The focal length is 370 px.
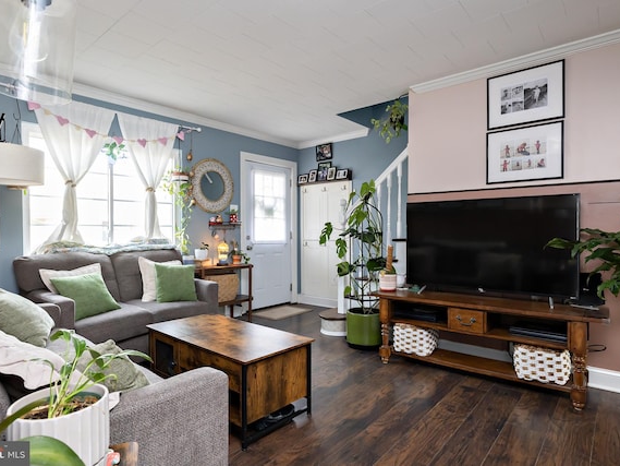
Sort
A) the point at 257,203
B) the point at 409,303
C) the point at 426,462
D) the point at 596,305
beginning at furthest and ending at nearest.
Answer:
the point at 257,203
the point at 409,303
the point at 596,305
the point at 426,462

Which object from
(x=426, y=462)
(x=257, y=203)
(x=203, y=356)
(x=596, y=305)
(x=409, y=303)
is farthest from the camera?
(x=257, y=203)

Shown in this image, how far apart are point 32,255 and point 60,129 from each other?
120 centimetres

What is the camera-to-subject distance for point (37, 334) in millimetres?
1981

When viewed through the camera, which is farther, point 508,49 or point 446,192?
point 446,192

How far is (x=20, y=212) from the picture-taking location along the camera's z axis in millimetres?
3264

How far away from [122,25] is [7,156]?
3.77 ft

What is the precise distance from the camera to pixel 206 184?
185 inches

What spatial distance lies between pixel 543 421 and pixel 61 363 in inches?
101

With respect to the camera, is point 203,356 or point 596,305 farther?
point 596,305

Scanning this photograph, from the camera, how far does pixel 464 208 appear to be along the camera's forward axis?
125 inches

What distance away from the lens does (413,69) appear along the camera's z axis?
3.27m

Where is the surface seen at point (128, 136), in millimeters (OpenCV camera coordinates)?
(-1951, -1027, 3950)

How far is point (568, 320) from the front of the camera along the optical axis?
246cm

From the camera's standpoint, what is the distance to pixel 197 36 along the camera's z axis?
268cm

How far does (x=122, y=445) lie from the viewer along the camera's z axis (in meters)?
0.95

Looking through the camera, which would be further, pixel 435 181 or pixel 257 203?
pixel 257 203

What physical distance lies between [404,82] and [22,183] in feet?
10.6

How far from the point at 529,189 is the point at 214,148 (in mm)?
3562

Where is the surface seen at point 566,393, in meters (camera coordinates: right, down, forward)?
(1.82, 1.14, 2.68)

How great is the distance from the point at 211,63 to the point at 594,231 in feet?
10.2

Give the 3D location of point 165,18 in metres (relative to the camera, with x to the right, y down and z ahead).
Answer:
(-0.96, -1.42, 2.44)

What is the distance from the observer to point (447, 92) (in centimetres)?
346
